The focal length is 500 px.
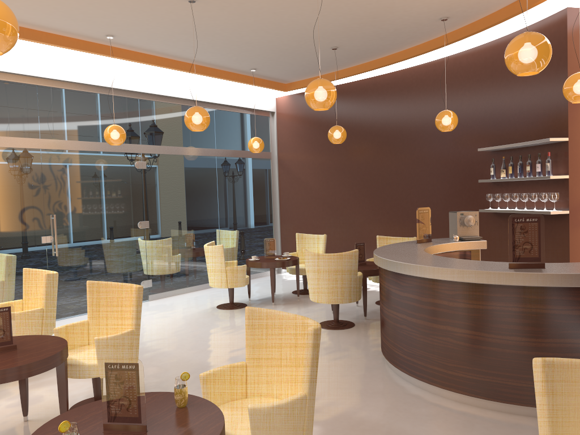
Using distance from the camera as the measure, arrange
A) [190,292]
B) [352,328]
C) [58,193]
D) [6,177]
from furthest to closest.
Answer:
1. [190,292]
2. [58,193]
3. [6,177]
4. [352,328]

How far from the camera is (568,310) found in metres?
3.61

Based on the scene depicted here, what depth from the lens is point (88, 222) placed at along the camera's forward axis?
25.3 feet

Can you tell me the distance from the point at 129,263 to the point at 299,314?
9.87 feet

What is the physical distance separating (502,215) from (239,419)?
18.2 feet

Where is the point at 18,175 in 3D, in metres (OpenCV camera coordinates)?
(-3.74, -0.58, 6.94)

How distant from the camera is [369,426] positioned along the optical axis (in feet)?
12.1

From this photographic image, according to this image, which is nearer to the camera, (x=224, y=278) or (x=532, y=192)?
(x=532, y=192)

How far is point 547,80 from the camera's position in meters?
6.25

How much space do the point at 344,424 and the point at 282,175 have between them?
7.47 m

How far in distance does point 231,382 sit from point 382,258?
2113 mm

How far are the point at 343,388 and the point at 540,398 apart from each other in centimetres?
257

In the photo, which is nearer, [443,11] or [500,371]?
[500,371]

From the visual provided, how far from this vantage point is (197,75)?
8876 mm

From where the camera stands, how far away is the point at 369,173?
9.29 meters

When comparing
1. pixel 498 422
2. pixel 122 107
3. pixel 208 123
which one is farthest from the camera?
pixel 122 107

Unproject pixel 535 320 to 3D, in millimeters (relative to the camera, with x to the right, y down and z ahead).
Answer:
(1795, 752, 3672)

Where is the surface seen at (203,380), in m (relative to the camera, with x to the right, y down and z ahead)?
(-0.51, 0.97, 2.98)

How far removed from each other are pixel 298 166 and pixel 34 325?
21.3ft

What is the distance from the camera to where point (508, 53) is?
3.46 metres

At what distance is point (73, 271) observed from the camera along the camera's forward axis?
7.52m

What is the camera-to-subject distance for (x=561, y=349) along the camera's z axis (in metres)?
3.63

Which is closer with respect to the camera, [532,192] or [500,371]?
[500,371]
